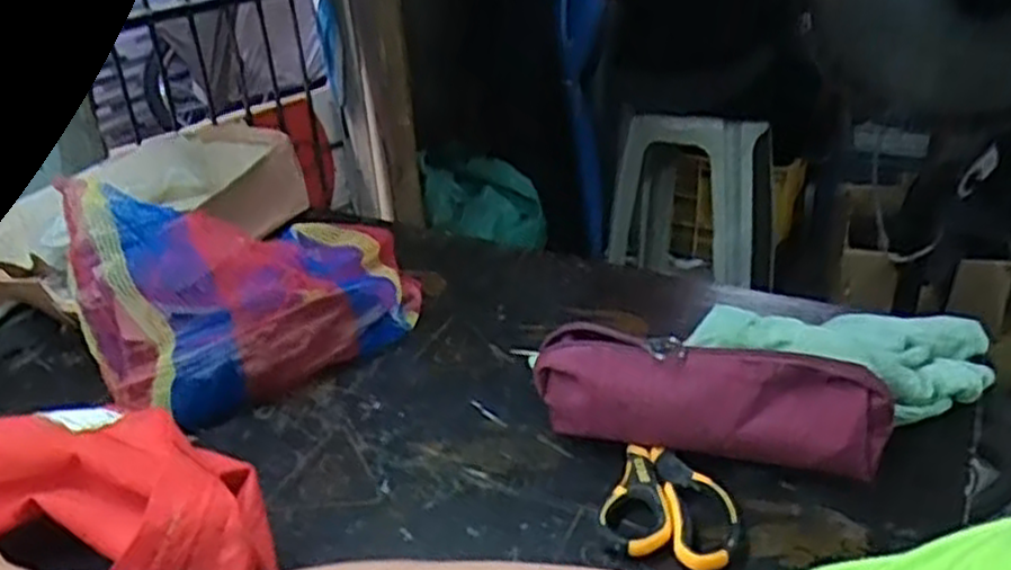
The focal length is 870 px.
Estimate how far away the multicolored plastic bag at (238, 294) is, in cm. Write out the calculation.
Opposite edges: (68, 258), (420, 315)
True size ~ 28.5 cm
Apparent size = sqrt((420 - 68)**2 + (315 - 258)**2) = 357 px
Depth = focal length * true size / apparent size = 870 * 28.5 / 357 = 69.5 cm
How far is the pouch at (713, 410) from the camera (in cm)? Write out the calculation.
Opposite edges: (532, 370), (892, 426)
True size ~ 24.0 cm
Apparent size = sqrt((892 - 532)**2 + (426 - 370)**2) = 364 px
Depth = focal length * true size / apparent size = 870 * 24.0 / 364 = 57.4 cm
